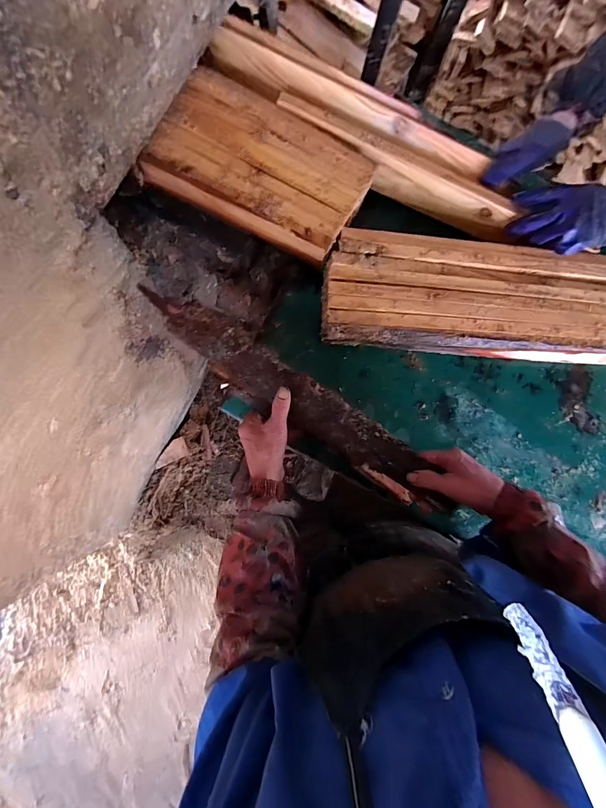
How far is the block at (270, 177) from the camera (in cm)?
49.7
